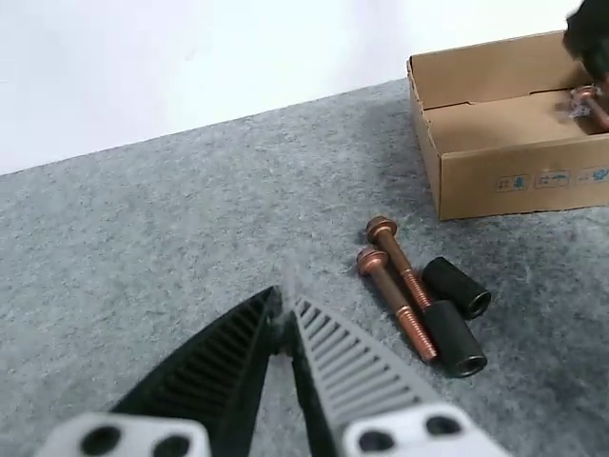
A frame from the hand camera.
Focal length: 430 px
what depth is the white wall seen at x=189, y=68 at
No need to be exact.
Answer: 412 mm
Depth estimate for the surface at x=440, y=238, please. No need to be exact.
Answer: 265 mm
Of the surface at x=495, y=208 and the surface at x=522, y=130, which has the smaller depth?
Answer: the surface at x=495, y=208
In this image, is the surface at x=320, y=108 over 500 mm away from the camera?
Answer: no
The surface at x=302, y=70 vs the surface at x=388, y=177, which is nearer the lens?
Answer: the surface at x=388, y=177
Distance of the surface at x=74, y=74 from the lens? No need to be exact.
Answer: 407 mm
